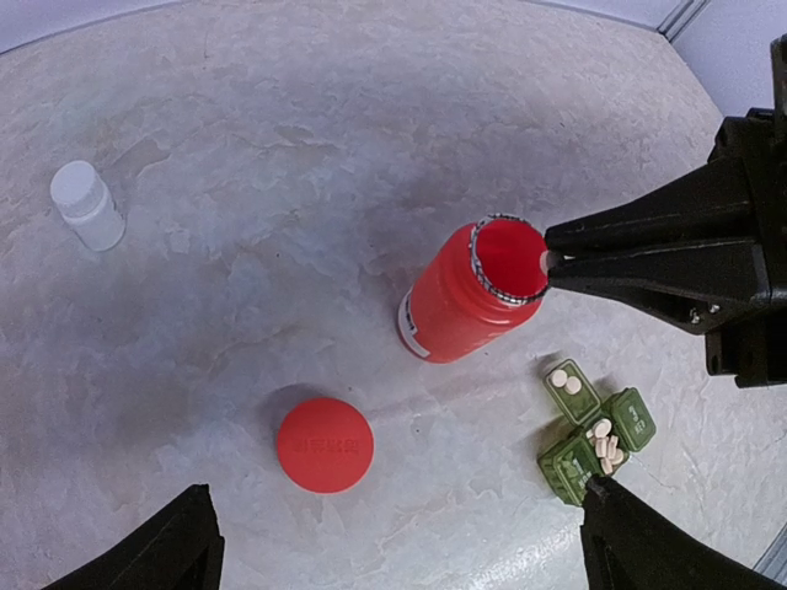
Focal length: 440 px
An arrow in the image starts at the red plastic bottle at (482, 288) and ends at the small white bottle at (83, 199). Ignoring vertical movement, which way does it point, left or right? Left
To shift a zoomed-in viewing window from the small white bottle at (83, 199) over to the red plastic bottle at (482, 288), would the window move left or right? Right
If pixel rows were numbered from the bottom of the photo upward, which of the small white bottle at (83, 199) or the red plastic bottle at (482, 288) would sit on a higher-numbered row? The small white bottle
